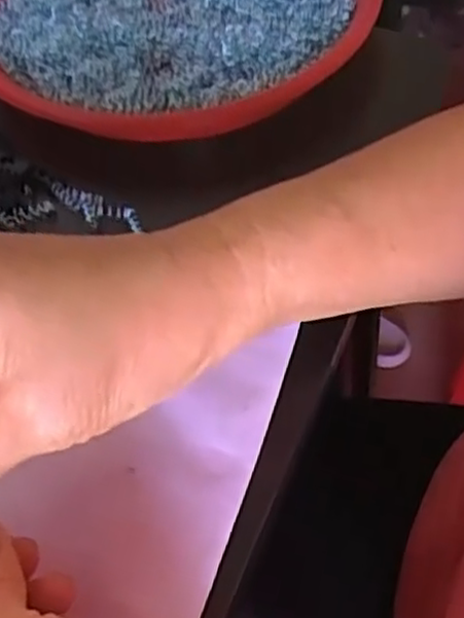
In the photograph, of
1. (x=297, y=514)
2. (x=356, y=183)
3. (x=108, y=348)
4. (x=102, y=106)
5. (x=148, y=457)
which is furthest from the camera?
(x=297, y=514)

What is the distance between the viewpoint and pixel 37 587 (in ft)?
0.81

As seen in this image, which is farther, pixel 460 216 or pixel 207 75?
pixel 207 75

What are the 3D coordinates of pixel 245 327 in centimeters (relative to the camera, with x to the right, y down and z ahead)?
(0.5, 0.6, 23.8)

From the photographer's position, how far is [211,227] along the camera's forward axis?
244 millimetres

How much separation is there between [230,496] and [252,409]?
38 mm

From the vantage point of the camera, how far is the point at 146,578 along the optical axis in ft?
0.88

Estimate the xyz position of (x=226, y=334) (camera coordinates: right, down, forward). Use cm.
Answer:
(-0.1, 0.8, 23.5)

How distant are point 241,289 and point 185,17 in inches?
10.54

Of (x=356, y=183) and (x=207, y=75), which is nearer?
(x=356, y=183)

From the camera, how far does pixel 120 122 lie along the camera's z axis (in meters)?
0.39

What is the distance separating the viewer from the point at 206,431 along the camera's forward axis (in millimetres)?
301

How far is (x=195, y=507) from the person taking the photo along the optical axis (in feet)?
0.93

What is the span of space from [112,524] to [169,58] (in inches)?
10.36

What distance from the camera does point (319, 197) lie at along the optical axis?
0.26 meters

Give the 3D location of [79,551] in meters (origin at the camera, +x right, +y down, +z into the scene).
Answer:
(-0.057, 0.092, 0.282)

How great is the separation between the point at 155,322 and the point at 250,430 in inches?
3.79

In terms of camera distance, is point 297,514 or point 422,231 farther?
point 297,514

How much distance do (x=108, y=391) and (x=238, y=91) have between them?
230 mm

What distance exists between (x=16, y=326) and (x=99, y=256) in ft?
0.11

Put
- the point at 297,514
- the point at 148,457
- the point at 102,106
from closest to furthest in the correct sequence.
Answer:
the point at 148,457
the point at 102,106
the point at 297,514

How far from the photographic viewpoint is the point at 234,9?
17.11 inches

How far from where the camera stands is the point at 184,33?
1.422ft
